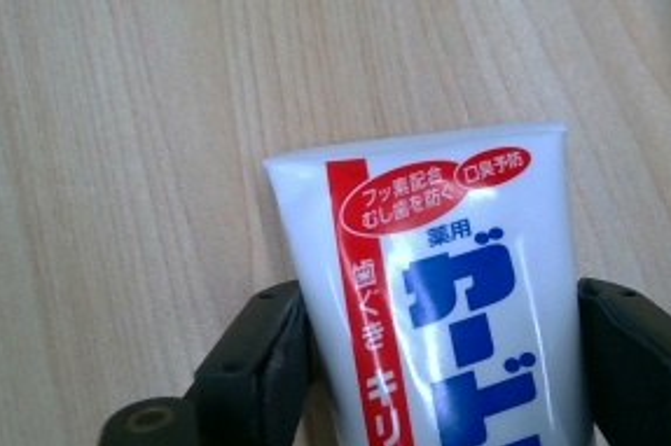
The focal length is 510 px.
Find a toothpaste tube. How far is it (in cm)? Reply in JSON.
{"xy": [424, 215], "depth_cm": 9.2}
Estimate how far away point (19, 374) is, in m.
0.103
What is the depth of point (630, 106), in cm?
11.8
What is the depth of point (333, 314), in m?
0.083
